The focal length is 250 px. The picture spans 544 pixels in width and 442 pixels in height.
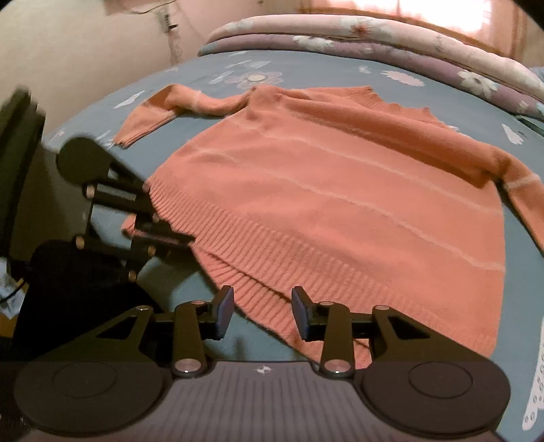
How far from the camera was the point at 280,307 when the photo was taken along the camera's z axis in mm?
202

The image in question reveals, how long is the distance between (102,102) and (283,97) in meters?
0.87

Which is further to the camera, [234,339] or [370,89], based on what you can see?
[370,89]

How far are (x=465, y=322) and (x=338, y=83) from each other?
24.35 inches

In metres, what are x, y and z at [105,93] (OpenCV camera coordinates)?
(-1.050, -0.936, 1.264)

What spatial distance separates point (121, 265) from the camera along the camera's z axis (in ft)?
0.57

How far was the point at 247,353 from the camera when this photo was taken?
185mm

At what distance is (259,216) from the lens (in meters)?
0.26

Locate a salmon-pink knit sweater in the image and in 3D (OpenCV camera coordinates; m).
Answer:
(323, 190), at (0.068, -0.049, 0.280)

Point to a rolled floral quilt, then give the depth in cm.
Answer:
(373, 45), 73.4 cm

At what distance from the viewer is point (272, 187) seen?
0.956ft

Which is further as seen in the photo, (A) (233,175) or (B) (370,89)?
(B) (370,89)

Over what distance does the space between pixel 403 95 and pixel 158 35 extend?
1737mm

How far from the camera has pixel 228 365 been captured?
2.31 inches

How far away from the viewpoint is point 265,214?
26.4 cm

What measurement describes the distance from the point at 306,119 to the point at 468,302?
0.37 meters

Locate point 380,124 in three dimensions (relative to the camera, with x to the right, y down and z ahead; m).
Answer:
(0.179, -0.164, 0.329)

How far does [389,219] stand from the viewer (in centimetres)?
23.5

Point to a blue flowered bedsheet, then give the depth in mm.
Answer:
[204, 68], 850 mm

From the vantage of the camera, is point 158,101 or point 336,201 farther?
point 158,101
